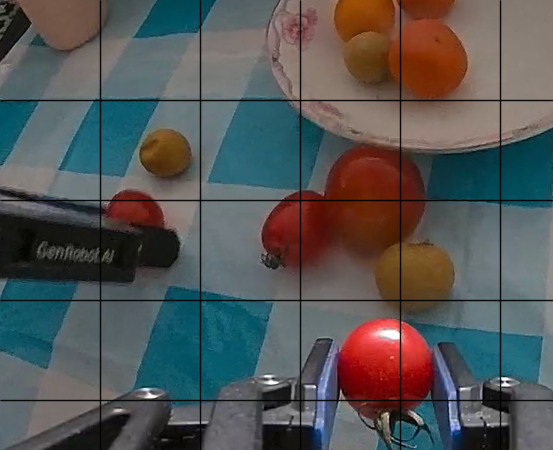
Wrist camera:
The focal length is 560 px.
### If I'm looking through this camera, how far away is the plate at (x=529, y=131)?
Approx. 19.8 cm

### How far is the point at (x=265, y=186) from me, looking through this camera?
Approx. 27.3 cm

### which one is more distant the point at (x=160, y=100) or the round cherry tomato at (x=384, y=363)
The point at (x=160, y=100)

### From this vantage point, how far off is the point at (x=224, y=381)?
Approx. 22.9 cm

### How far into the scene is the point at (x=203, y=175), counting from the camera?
Approx. 29.0 cm

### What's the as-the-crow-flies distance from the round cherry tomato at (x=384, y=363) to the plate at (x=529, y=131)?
Approx. 12.2 cm

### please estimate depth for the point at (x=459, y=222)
Approx. 22.8 cm

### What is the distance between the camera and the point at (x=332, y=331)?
Approx. 22.4 cm

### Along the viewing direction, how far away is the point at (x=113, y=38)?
Approx. 38.7 cm

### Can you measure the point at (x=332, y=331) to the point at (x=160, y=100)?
Approx. 18.7 cm

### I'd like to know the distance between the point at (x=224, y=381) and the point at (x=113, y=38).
Approx. 27.5 cm

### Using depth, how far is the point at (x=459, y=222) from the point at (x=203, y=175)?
Approx. 13.4 cm

